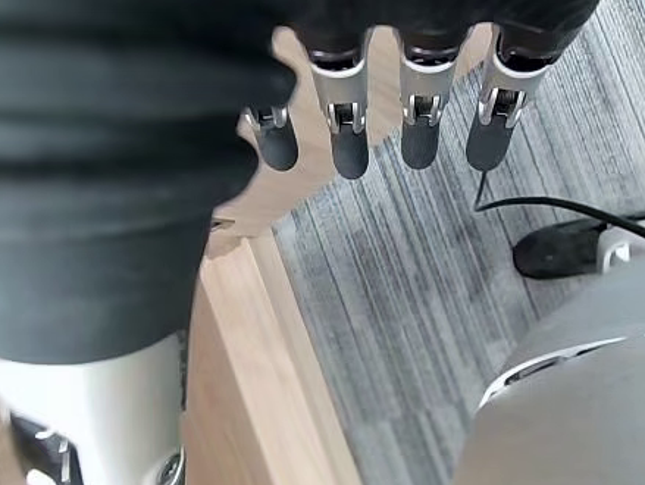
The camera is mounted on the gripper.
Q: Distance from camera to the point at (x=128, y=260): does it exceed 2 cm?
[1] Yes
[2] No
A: [1] Yes
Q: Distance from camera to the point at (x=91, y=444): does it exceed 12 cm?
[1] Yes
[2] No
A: [2] No
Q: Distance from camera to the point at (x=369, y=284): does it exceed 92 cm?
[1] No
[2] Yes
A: [1] No
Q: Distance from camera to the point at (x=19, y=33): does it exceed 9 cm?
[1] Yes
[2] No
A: [2] No
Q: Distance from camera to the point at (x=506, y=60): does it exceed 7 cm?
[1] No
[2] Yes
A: [2] Yes
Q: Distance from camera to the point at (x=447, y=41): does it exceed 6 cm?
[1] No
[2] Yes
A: [2] Yes
